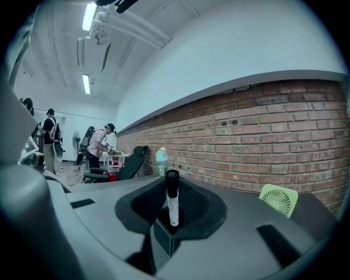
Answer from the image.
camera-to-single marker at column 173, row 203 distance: 10.6 cm
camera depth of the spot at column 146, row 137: 129.4 cm
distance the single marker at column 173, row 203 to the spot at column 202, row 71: 76.6 cm
